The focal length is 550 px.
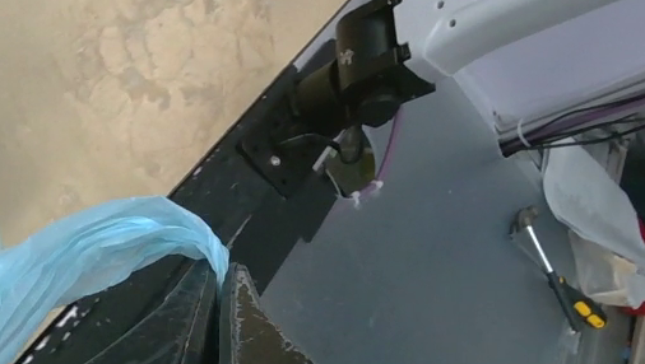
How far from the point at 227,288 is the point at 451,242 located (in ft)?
1.87

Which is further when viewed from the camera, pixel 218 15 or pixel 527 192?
pixel 527 192

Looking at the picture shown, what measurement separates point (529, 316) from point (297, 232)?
1.247 feet

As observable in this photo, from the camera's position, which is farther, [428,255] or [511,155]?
[511,155]

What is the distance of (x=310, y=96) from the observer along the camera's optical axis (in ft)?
1.69

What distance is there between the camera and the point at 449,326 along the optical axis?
61.7 cm

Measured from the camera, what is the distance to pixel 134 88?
0.44 meters

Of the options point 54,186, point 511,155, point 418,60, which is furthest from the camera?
point 511,155

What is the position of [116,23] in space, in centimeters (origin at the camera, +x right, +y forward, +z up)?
(-17.3, 44.1, 13.3)

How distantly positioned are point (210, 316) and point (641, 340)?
10.555ft

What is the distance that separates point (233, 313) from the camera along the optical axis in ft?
0.34

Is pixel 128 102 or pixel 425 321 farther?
pixel 425 321

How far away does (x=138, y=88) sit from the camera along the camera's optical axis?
1.442 feet

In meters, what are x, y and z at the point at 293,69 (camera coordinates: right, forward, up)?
(-0.031, 0.568, 0.117)

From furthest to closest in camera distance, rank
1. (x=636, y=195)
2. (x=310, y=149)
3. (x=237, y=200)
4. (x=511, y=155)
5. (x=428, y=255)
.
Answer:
(x=636, y=195) > (x=511, y=155) > (x=428, y=255) > (x=310, y=149) > (x=237, y=200)

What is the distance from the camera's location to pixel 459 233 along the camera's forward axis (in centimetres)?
67.6

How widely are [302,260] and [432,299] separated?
0.603ft

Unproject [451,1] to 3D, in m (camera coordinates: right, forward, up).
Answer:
(0.091, 0.408, 0.129)

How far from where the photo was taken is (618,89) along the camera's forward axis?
708 millimetres

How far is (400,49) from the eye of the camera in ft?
1.40

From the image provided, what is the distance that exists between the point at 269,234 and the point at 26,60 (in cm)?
24.2

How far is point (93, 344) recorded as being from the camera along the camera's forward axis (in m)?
0.36

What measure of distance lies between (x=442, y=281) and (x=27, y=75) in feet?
1.54
